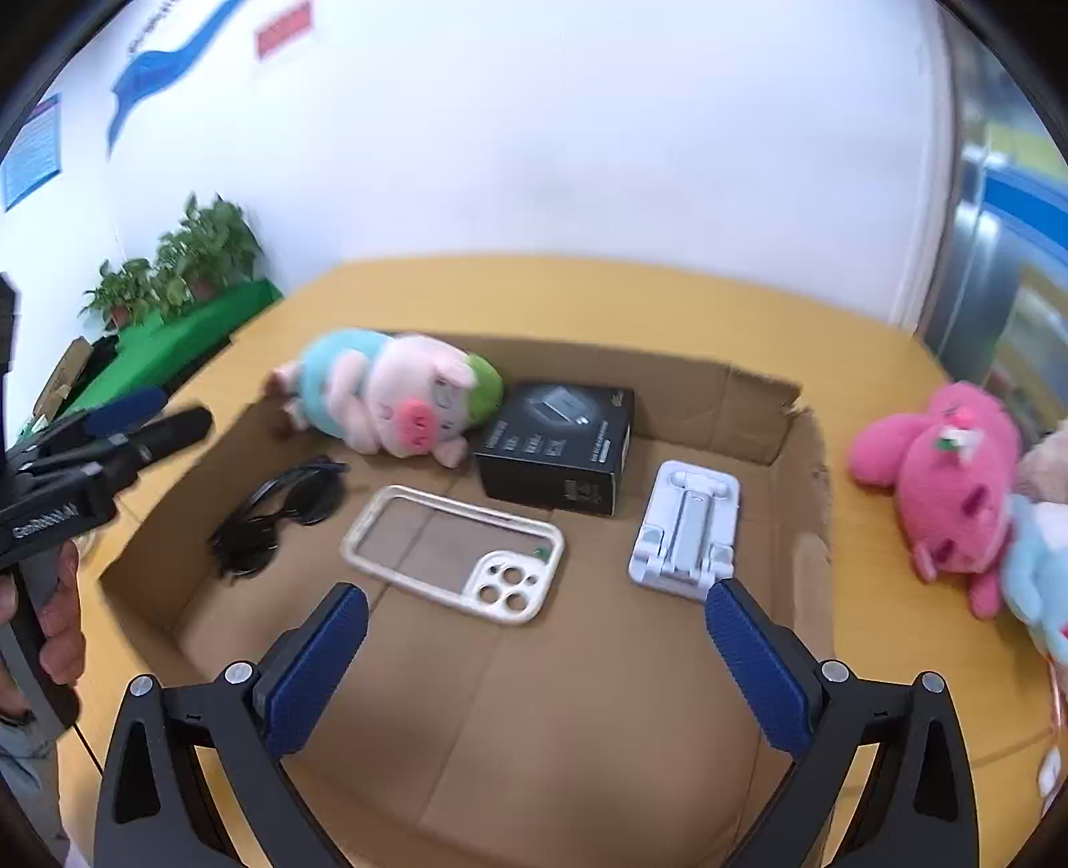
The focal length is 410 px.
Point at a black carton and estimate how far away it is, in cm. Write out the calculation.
Position in the image: (558, 445)
Opposite edges: (480, 432), (626, 454)
Apparent size = sqrt((626 - 480)**2 + (454 - 432)**2) = 148 px
Physical size ~ 10.5 cm
Depth = focal length * physical size / apparent size = 410 * 10.5 / 148 = 29.1 cm
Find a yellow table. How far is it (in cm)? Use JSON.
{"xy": [601, 294], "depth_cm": 59.4}
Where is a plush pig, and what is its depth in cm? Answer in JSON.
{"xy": [394, 394], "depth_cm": 29.3}
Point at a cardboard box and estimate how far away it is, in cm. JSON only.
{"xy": [568, 722], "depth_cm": 19.1}
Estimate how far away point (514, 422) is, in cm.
30.1
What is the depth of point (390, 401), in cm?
29.6
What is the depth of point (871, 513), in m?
0.275
